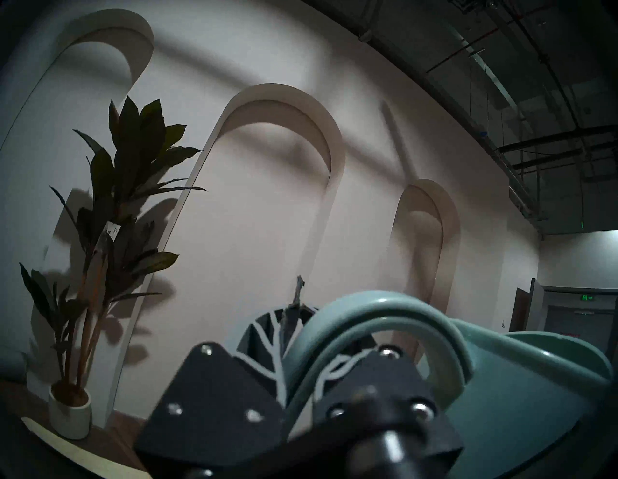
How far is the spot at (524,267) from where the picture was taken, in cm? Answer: 313.3 centimetres
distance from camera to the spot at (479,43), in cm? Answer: 268.2 centimetres
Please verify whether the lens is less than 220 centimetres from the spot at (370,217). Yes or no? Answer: yes
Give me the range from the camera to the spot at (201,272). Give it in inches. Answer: 52.0 inches
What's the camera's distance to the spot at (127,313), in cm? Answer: 102.2 centimetres
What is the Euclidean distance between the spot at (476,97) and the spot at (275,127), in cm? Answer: 367.1 centimetres
